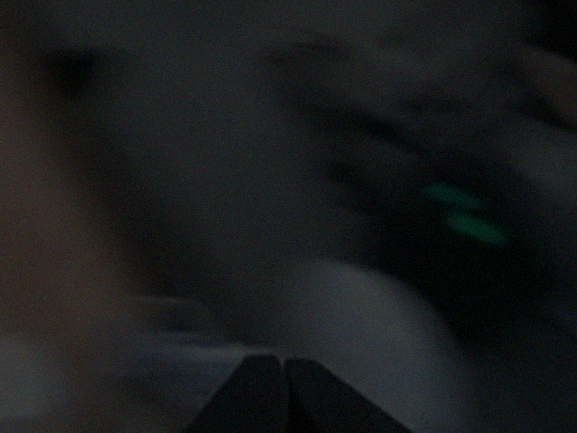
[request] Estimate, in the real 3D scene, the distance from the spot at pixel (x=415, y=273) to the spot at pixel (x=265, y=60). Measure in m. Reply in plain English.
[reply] 1.21 metres or so.
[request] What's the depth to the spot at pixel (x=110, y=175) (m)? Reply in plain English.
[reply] Approximately 0.62 metres.
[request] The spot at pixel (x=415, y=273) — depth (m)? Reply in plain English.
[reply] That's 2.91 metres.
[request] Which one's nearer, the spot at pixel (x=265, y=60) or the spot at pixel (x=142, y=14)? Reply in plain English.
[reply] The spot at pixel (x=142, y=14) is the nearer one.
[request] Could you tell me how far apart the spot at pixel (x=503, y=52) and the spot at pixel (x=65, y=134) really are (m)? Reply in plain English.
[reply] Roughly 2.97 metres.
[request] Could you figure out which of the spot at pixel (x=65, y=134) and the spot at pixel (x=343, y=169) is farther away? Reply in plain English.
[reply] The spot at pixel (x=343, y=169) is further away.
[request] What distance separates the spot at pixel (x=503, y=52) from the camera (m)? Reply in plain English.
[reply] Approximately 3.37 metres.
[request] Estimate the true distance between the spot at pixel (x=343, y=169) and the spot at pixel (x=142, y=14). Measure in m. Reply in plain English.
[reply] 0.92 metres
